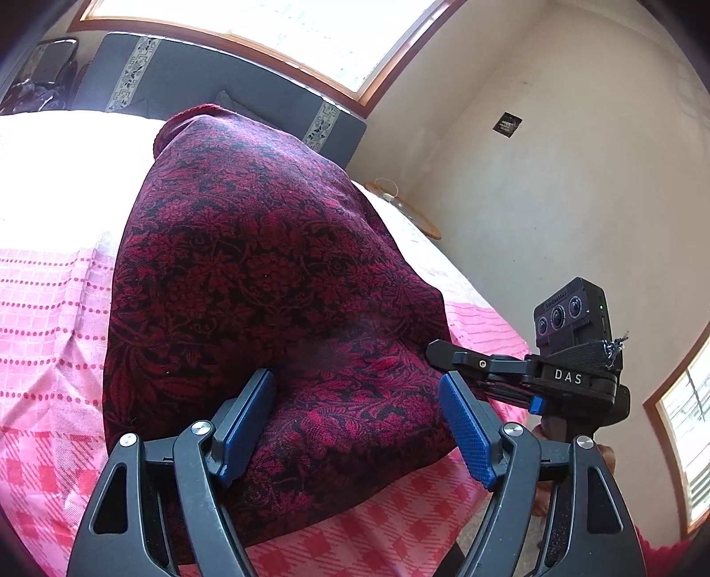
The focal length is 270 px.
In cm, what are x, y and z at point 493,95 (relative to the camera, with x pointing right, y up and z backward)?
(107.7, 162.2, -149.7)

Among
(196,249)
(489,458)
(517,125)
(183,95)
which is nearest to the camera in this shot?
(489,458)

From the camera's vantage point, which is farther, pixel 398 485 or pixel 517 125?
pixel 517 125

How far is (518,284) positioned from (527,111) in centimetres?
128.6

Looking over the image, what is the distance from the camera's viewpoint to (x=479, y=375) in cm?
15.2

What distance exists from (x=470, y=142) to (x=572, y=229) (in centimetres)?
100.5

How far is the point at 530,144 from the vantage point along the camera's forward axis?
1346 mm

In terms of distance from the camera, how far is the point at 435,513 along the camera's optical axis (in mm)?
148

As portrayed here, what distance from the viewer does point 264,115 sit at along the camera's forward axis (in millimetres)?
1023

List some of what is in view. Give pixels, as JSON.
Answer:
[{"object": "patterned white trim strip", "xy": [135, 71]}]

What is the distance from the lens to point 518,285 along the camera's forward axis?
4.739 ft

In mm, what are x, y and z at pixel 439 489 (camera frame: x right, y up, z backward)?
(63, -143, -167)

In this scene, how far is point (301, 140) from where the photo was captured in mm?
1205

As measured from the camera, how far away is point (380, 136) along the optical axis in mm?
1623

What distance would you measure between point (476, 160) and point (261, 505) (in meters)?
2.11

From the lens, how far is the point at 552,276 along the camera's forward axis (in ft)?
4.20

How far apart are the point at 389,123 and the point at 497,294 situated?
1334 mm

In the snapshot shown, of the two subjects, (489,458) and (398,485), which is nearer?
(489,458)
